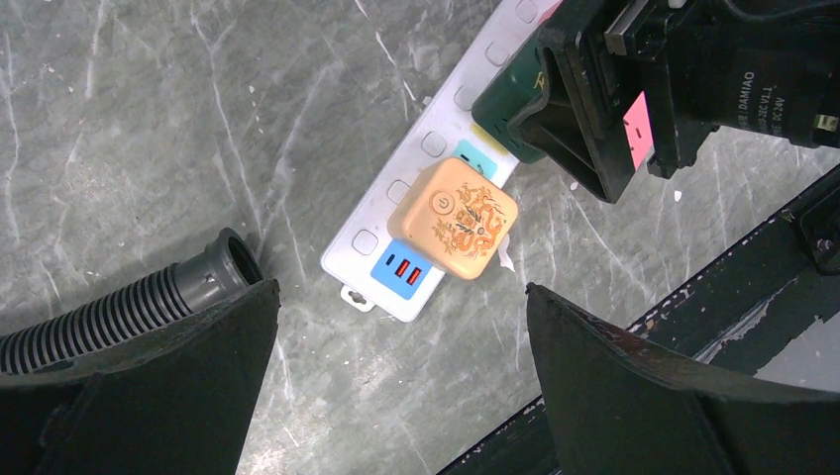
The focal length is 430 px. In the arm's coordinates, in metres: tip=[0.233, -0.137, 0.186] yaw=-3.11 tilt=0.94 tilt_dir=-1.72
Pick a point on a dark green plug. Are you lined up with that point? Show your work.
Dark green plug: at (514, 88)
Going straight down, the gripper lands at: (359, 271)
Offset right in the image ≈ 0.075 m
Offset up in the image ≈ 0.104 m
Image right, in the arm's axes = (cos(yaw), sin(yaw)) = (cos(-3.11), sin(-3.11)) = (-1.000, -0.032)
Image up, in the arm's axes = (-sin(yaw), cos(yaw)) = (0.032, -1.000)
Move = offset right × image right + offset up × image up = 0.075 × (-1.000, -0.032) + 0.104 × (0.032, -1.000) = (-0.072, -0.106) m
New position = tip + move = (0.233, -0.137) + (-0.072, -0.106) = (0.161, -0.243) m
Length of the move = √((-0.072)² + (-0.106)²) = 0.128 m
Lined up (within 0.02 m)? 0.128 ≥ 0.02, so no
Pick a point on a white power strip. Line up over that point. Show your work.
White power strip: at (442, 129)
Going straight down, the gripper lands at: (359, 271)
Offset right in the image ≈ 0.057 m
Offset up in the image ≈ 0.100 m
Image right, in the arm's axes = (cos(yaw), sin(yaw)) = (cos(-3.11), sin(-3.11)) = (-1.000, -0.032)
Image up, in the arm's axes = (-sin(yaw), cos(yaw)) = (0.032, -1.000)
Move = offset right × image right + offset up × image up = 0.057 × (-1.000, -0.032) + 0.100 × (0.032, -1.000) = (-0.054, -0.102) m
New position = tip + move = (0.233, -0.137) + (-0.054, -0.102) = (0.179, -0.239) m
Length of the move = √((-0.054)² + (-0.102)²) = 0.115 m
Lined up before moving (within 0.02 m)? 0.115 ≥ 0.02, so no
